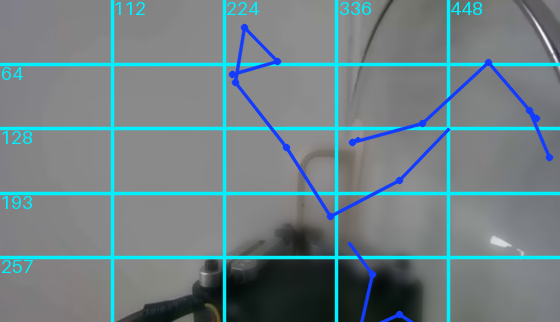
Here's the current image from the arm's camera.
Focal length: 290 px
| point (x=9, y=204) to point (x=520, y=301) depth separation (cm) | 47 |
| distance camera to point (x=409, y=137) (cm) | 31 |
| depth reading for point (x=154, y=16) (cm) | 52 |
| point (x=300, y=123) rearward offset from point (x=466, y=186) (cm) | 36 |
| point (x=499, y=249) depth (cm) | 18 |
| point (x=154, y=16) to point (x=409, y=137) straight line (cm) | 49 |
